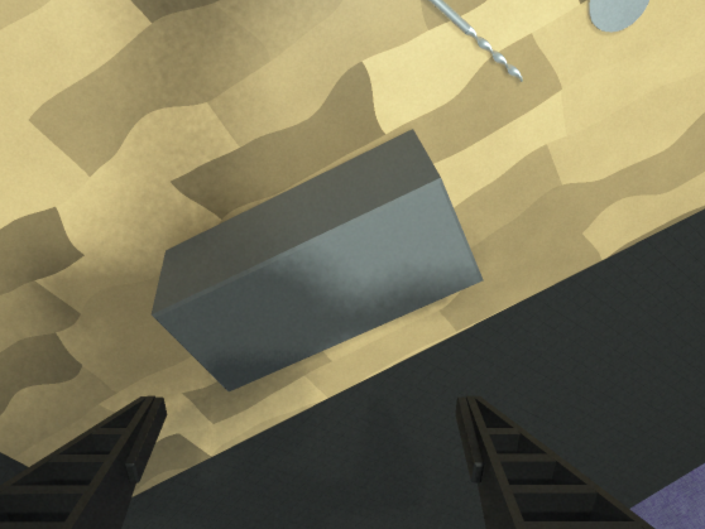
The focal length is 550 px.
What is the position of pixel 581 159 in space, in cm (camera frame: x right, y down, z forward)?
(9.7, -4.4, 23.0)

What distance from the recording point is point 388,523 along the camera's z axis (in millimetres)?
394

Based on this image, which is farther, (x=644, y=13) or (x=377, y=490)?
(x=377, y=490)

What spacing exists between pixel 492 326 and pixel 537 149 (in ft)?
0.332

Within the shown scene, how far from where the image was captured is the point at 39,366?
25.7 centimetres

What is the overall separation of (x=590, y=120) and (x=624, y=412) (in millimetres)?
217

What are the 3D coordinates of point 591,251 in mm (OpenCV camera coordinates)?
(115, -6, 262)

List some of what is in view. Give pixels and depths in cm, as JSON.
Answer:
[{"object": "block", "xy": [316, 265], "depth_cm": 19.1}]

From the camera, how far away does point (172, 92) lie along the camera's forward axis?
190 mm

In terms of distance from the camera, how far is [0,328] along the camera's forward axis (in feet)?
0.789

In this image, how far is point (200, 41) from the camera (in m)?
0.181

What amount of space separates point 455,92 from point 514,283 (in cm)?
10.5

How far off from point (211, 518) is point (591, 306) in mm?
270

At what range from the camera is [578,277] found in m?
0.274

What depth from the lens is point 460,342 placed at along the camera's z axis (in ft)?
0.953

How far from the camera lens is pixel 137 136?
198mm

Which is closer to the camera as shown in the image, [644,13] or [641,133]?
[644,13]
